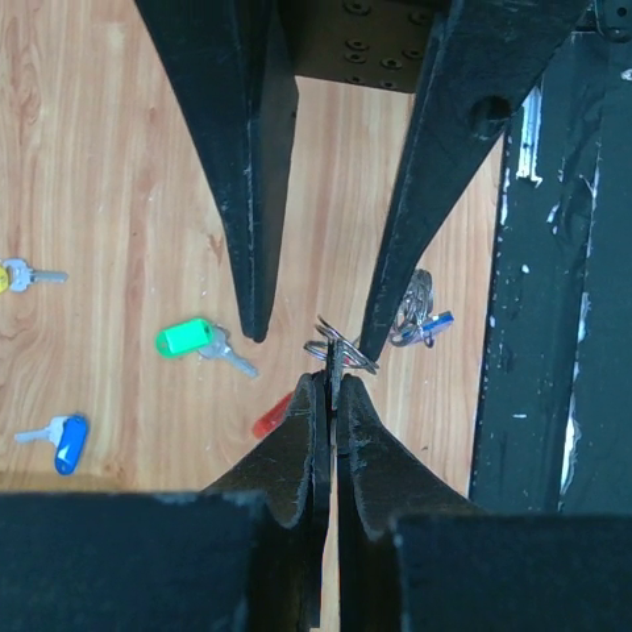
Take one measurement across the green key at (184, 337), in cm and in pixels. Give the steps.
True span ≈ 4.6 cm
Edge pixels: (156, 348), (211, 328)
Span in pixels = √((211 − 156)² + (348 − 328)²) = 59 px
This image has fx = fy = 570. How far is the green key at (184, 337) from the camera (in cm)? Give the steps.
Depth = focal length × true span / span in pixels = 570 × 4.6 / 59 = 44.4 cm
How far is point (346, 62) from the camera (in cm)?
15.4
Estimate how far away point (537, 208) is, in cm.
40.4
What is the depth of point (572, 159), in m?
0.40
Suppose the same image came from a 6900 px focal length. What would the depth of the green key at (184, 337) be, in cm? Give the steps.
Depth = focal length × true span / span in pixels = 6900 × 4.6 / 59 = 538.0 cm
